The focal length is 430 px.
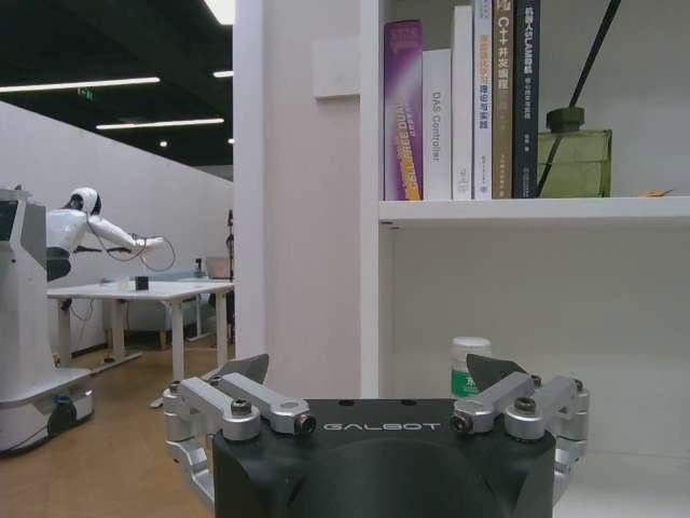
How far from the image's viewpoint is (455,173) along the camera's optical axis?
0.45 m

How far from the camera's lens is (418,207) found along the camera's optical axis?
0.41 m

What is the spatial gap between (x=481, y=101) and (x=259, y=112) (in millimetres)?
368

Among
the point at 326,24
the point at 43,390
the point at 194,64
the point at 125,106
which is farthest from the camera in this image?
the point at 125,106

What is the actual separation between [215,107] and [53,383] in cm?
483.9

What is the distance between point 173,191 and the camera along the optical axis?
16.947 feet

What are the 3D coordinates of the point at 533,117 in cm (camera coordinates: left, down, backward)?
(-19.5, -15.1, -43.6)

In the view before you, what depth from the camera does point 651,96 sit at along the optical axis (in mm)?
579

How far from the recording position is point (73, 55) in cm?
578.1

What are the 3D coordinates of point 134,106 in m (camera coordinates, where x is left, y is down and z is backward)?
(3.158, -2.386, -6.420)

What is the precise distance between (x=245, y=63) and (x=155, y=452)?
205.7cm

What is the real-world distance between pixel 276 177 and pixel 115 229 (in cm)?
222.2

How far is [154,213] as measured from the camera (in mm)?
4833

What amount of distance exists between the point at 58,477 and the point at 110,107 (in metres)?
6.09

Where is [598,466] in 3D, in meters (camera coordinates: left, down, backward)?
(-0.349, 0.277, -0.576)

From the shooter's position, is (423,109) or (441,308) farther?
(441,308)

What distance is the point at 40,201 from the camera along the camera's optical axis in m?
3.47

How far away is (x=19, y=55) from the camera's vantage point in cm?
578.9

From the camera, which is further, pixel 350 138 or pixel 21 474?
pixel 21 474

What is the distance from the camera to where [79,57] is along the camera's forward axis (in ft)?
19.05

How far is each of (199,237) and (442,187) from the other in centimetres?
558.4

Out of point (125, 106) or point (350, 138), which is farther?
point (125, 106)

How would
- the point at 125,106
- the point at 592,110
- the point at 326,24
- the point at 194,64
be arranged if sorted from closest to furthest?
the point at 592,110 → the point at 326,24 → the point at 194,64 → the point at 125,106
